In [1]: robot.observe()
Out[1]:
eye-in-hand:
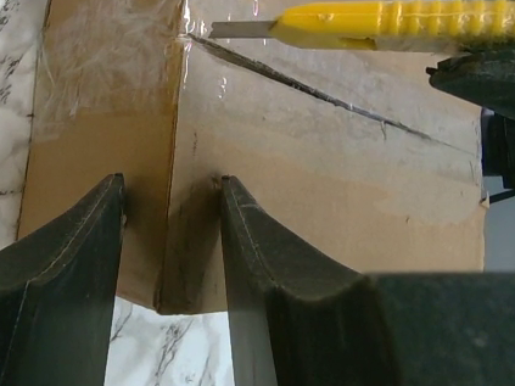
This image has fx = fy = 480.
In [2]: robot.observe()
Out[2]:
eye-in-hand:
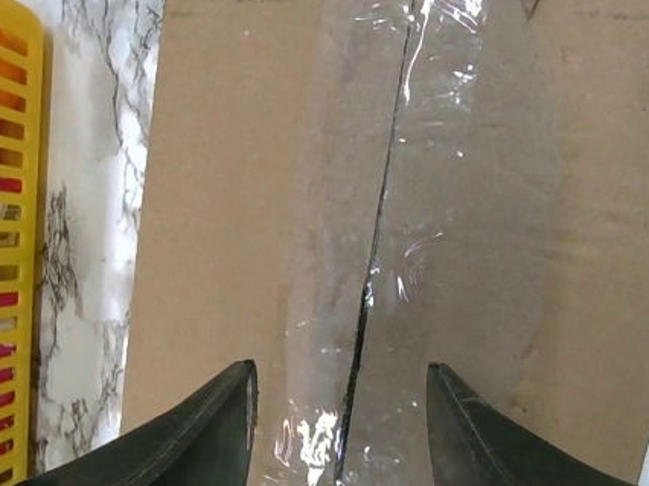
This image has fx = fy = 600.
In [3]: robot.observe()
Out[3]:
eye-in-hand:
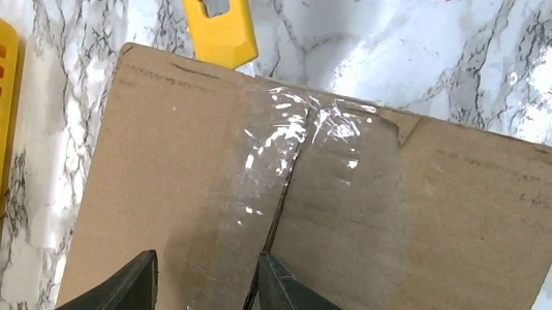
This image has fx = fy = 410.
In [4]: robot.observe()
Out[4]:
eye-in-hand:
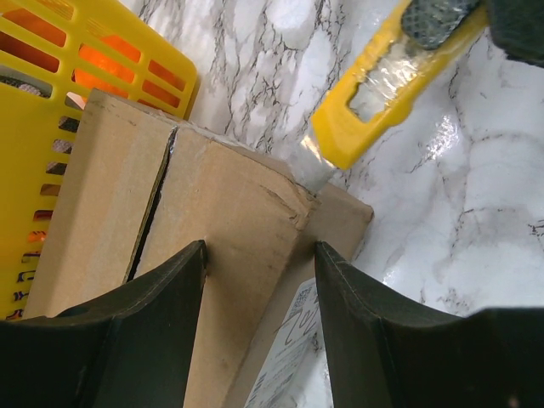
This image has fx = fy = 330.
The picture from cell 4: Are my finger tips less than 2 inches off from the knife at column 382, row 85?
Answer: no
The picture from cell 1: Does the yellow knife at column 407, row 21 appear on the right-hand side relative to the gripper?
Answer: yes
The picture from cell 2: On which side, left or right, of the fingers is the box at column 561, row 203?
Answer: Hmm, right.
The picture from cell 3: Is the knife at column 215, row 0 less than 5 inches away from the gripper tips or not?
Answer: yes
